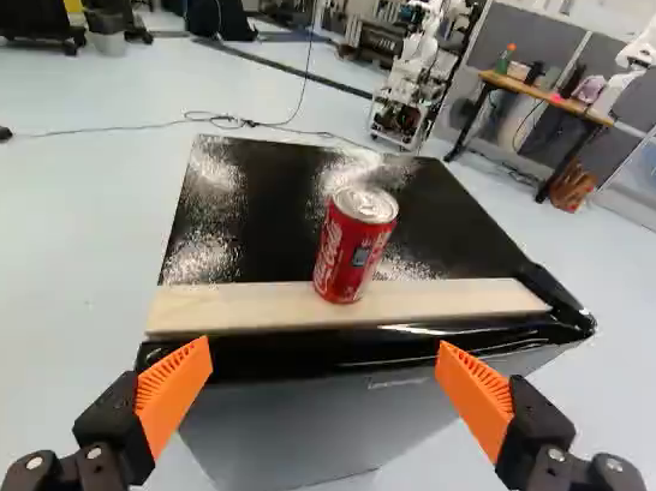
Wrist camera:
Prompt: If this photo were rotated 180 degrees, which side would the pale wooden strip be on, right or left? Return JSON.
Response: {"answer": "right"}

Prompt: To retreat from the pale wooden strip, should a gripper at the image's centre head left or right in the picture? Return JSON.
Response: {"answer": "right"}

